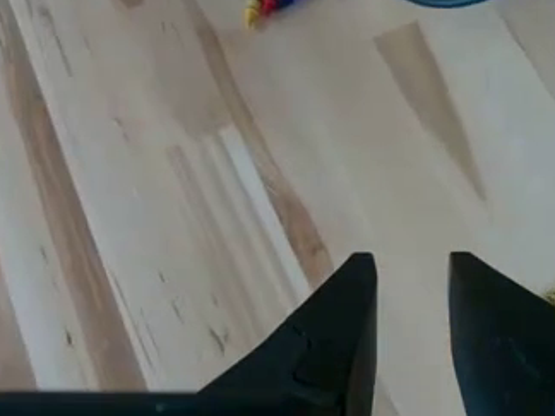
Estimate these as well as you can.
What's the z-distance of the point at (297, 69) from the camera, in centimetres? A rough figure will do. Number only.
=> 32
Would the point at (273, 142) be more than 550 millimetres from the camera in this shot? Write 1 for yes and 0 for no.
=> 0
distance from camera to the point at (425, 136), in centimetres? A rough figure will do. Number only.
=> 30
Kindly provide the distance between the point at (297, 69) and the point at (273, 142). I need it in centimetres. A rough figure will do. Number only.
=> 5
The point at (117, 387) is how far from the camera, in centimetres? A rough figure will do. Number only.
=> 27
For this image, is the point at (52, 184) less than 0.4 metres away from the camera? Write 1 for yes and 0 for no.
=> 1
